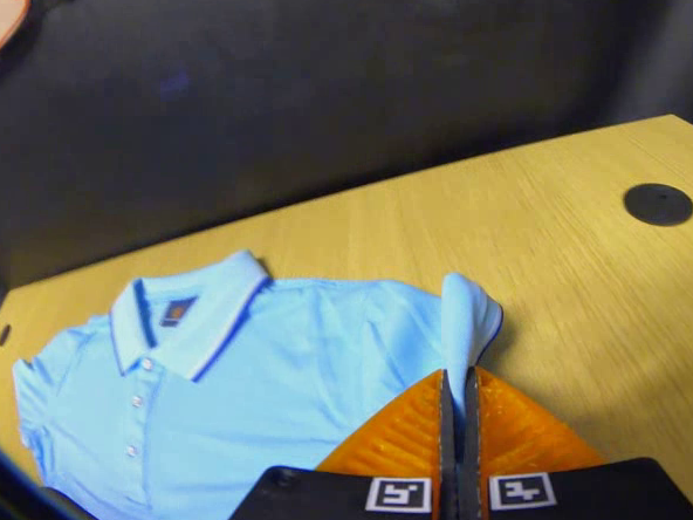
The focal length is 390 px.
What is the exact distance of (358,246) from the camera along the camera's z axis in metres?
0.288

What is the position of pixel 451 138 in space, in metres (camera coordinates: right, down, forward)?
(0.095, -0.129, 0.323)

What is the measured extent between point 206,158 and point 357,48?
176mm

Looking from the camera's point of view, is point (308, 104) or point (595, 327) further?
point (308, 104)

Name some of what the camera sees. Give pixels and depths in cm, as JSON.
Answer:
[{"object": "yellow wood-grain desk", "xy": [647, 330], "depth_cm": 15.0}, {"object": "light blue short-sleeved polo shirt", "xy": [226, 387], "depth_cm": 22.1}]

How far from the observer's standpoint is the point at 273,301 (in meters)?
0.254

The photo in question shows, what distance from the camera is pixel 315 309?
0.792 feet

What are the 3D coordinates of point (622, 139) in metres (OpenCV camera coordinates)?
(0.261, -0.129, 0.270)

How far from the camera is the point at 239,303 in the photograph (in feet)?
0.878

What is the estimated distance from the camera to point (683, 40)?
222mm

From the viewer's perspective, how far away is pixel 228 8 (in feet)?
0.738

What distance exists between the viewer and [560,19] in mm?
228

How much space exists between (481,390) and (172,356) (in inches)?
9.00

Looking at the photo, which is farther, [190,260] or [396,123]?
[190,260]

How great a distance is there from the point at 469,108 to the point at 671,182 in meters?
0.197

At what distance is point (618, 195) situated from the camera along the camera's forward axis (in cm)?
22.5

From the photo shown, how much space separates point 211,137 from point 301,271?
0.525ft
